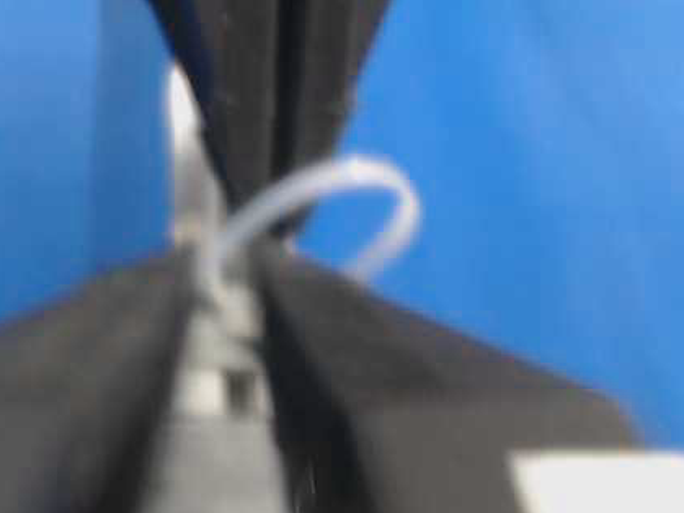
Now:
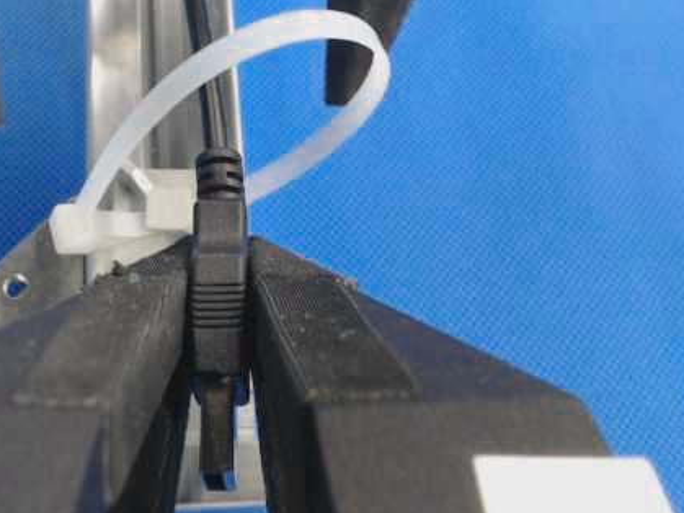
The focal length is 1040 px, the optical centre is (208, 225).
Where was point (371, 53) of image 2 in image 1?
[398, 192]
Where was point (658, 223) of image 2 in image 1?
[636, 352]
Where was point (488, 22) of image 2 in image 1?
[492, 185]
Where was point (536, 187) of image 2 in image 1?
[532, 319]
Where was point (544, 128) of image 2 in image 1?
[539, 272]
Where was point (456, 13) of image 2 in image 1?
[465, 178]
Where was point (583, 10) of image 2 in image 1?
[570, 178]
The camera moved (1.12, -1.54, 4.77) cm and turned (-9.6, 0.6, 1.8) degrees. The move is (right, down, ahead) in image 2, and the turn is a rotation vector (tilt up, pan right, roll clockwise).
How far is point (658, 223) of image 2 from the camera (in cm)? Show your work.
Same point in image 1: (636, 352)
Lens distortion: small
With the camera's turn undone = (636, 352) rotated by (9.6, -0.6, -1.8) degrees = (622, 164)
Disparity in y = 164 - 223 = -59 px
Pixels from centre = 164 - 225 = -61 px
Depth = (focal length × move down - pixels from centre × move ahead) / disparity = (1040 × (-1.54) - (-61) × 4.77) / (-59) = (-1601.6 - (-290.97)) / (-59) = -1310.63 / (-59) = 22.2 cm
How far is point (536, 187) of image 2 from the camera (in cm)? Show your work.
Same point in image 1: (532, 319)
Lens distortion: small
With the camera's turn undone = (532, 319) rotated by (9.6, -0.6, -1.8) degrees = (520, 134)
Disparity in y = 134 - 187 = -53 px
Pixels from centre = 134 - 225 = -91 px
Depth = (focal length × move down - pixels from centre × move ahead) / disparity = (1040 × (-1.54) - (-91) × 4.77) / (-53) = (-1601.6 - (-434.07)) / (-53) = -1167.53 / (-53) = 22.0 cm
